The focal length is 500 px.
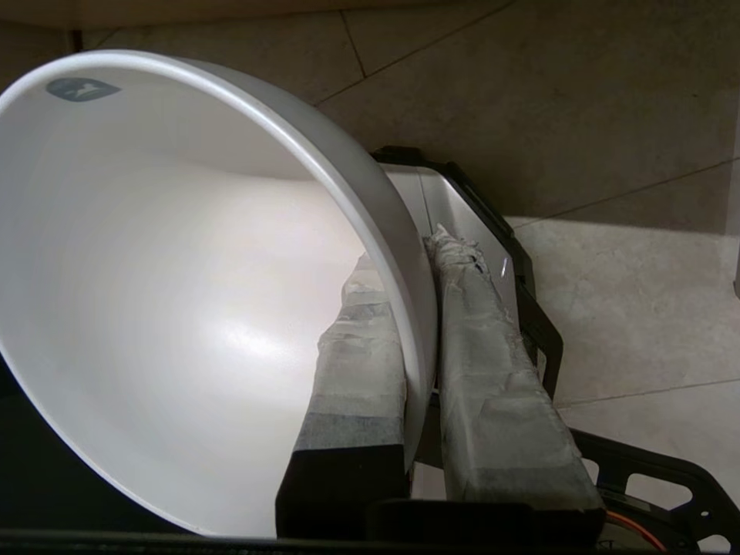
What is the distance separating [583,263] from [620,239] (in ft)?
0.227

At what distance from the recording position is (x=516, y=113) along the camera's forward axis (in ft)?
2.631

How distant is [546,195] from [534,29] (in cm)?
25.6

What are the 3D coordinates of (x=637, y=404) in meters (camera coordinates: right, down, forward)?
(0.467, 0.221, 0.853)

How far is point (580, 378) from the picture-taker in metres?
0.883

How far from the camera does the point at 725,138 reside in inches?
27.28

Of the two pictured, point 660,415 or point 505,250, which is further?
point 660,415

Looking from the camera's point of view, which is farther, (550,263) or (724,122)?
(550,263)

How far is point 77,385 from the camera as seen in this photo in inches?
6.15

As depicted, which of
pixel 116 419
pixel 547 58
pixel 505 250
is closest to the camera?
pixel 116 419

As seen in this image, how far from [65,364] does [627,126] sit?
801mm

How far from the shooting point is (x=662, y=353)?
2.662 feet

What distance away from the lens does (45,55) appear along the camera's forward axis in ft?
3.476

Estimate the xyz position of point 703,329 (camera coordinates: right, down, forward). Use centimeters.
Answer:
(53.0, 8.3, 77.6)

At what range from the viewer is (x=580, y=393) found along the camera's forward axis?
2.921 feet

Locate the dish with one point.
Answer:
(173,292)

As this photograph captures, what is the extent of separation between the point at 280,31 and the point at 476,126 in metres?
0.412

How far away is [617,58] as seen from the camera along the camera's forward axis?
2.369 ft
